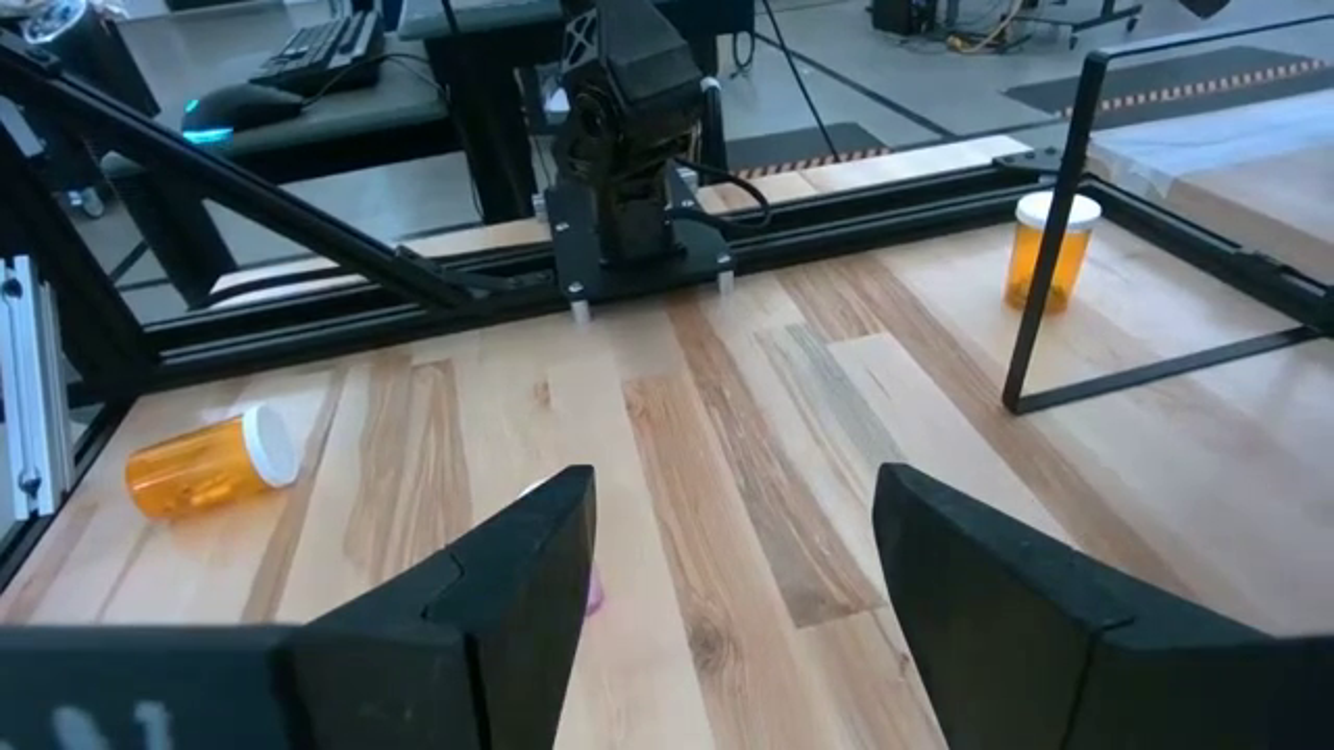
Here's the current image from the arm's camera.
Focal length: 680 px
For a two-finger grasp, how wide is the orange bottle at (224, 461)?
About 0.041 metres.

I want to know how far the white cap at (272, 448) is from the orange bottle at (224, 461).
About 0.022 metres.

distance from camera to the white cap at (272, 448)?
About 0.360 metres.

